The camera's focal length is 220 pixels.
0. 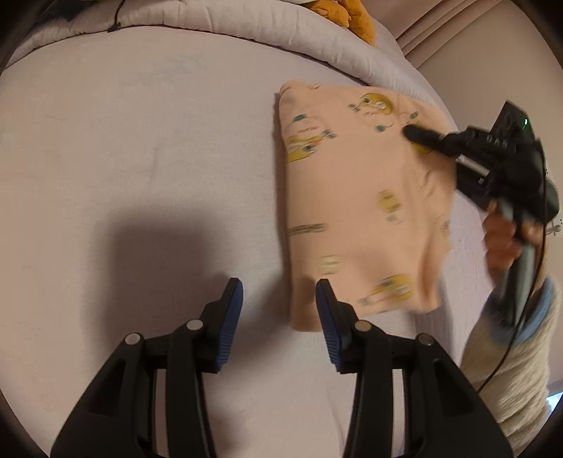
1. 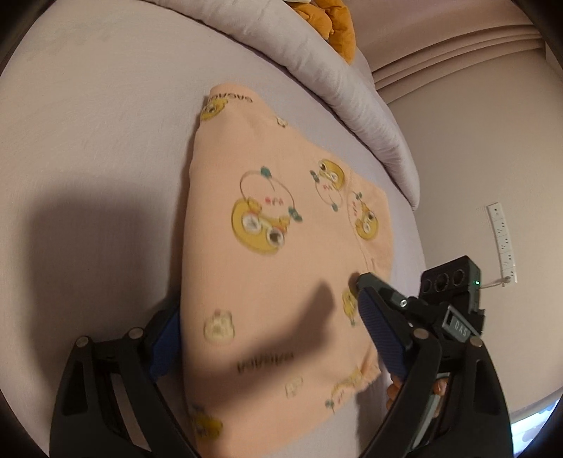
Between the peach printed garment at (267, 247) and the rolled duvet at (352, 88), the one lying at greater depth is the rolled duvet.
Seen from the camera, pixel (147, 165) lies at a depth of ten centimetres.
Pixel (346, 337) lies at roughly fourteen centimetres from the camera.
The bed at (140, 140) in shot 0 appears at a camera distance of thirteen centimetres.
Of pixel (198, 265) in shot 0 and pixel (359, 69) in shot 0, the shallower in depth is pixel (198, 265) in shot 0.
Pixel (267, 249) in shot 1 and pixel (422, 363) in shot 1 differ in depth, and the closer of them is pixel (422, 363) in shot 1.
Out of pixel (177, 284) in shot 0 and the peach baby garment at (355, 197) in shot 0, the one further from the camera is the peach baby garment at (355, 197) in shot 0.
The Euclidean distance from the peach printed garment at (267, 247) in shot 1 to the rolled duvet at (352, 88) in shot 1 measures thirty centimetres.
